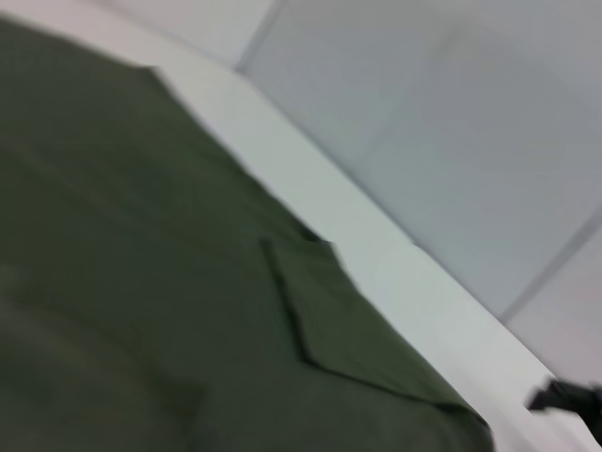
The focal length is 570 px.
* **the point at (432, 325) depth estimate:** 69.2 centimeters.
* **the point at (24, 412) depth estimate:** 24.7 centimeters.
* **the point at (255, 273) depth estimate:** 50.3 centimeters.
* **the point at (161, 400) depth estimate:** 30.8 centimeters.
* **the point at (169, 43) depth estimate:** 107.8 centimeters.
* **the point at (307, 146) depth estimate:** 109.1 centimeters.
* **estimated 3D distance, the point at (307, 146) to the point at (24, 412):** 88.8 centimeters.
